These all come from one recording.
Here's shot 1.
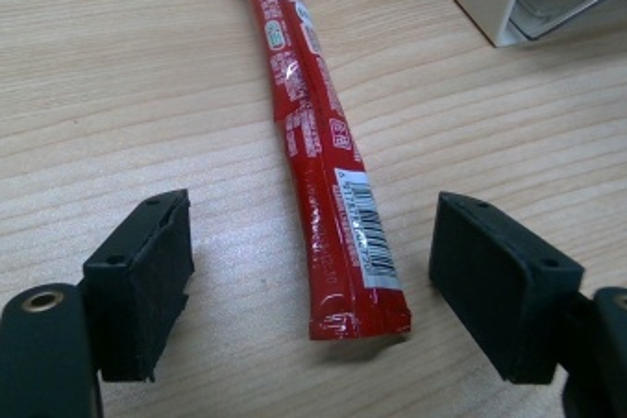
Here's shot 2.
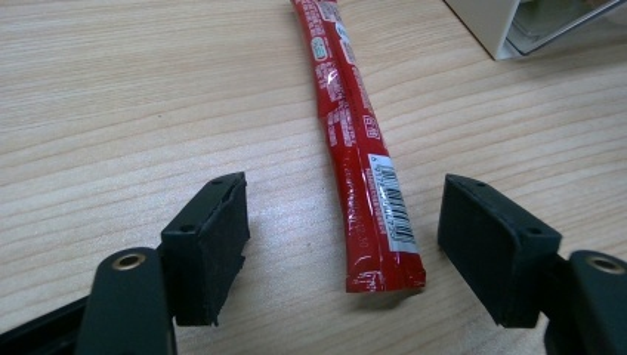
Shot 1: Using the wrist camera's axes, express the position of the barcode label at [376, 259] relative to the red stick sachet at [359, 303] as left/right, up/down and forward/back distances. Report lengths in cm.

right by 0.5 cm / up by 0.9 cm / forward by 0.5 cm

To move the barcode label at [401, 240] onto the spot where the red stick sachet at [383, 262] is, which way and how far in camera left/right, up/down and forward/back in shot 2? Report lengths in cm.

left by 0.6 cm / down by 0.6 cm / back by 0.4 cm

